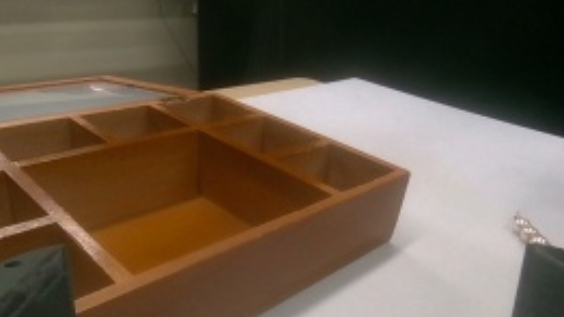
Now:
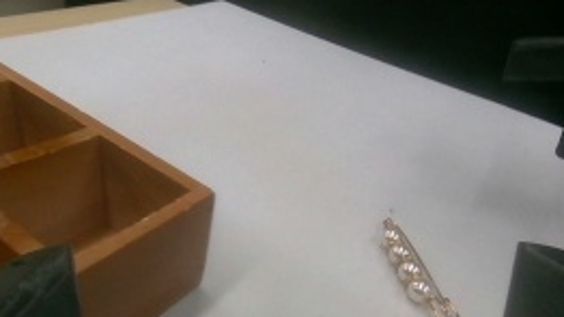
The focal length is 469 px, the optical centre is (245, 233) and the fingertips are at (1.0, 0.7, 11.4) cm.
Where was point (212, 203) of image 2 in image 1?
[408, 179]
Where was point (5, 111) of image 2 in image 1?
[258, 134]
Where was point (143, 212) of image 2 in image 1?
[355, 184]
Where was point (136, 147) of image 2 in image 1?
[355, 150]
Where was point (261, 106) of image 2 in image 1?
[403, 147]
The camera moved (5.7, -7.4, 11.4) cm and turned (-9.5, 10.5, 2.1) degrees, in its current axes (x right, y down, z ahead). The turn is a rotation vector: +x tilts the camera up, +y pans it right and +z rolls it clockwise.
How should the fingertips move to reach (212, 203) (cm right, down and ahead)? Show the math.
In image 1: (408, 179)
Lens distortion: small
Without the rotation = (408, 179) rotated by (9.5, -10.5, -2.1) degrees = (317, 98)
Parallax in x = 317 - 212 = 105 px
Pixels from centre = 317 - 245 = 72 px
Depth = (focal length × move right - pixels from centre × move ahead) / parallax = (469 × 5.7 - 72 × 11.4) / 105 = (2673.3 - 820.8) / 105 = 1852.5 / 105 = 17.6 cm
Right of the camera = (x - centre x) × depth / focal length = (212 - 245) × 17.6 / 469 = -1.2 cm
Down from the camera = (y - centre y) × depth / focal length = (203 - 233) × 17.6 / 469 = -1.1 cm
Offset = (right, down, depth) - fingertips = (-1.2, -1.1, 17.6) - (1.0, 0.7, 11.4) = (-2.2, -1.8, 6.2) cm
Would closing now pinch that exact spot? no
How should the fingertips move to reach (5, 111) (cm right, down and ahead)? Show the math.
In image 1: (258, 134)
Lens distortion: small
Without the rotation = (258, 134) rotated by (9.5, -10.5, -2.1) degrees = (164, 48)
Parallax in x = 164 - 5 = 159 px
Pixels from centre = 164 - 245 = -81 px
Depth = (focal length × move right - pixels from centre × move ahead) / parallax = (469 × 5.7 - (-81) × 11.4) / 159 = (2673.3 - (-923.4)) / 159 = 3596.7 / 159 = 22.6 cm
Right of the camera = (x - centre x) × depth / focal length = (5 - 245) × 22.6 / 469 = -11.6 cm
Down from the camera = (y - centre y) × depth / focal length = (111 - 233) × 22.6 / 469 = -5.9 cm
Offset = (right, down, depth) - fingertips = (-11.6, -5.9, 22.6) - (1.0, 0.7, 11.4) = (-12.6, -6.6, 11.2) cm
Would closing now pinch that exact spot? no
